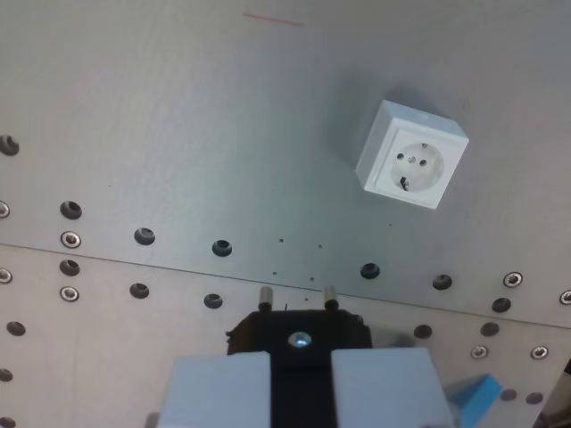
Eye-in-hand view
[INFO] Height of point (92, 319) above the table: 0.0 cm.
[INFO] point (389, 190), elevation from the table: 5.3 cm.
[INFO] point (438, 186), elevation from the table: 5.1 cm.
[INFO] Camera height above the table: 43.1 cm.
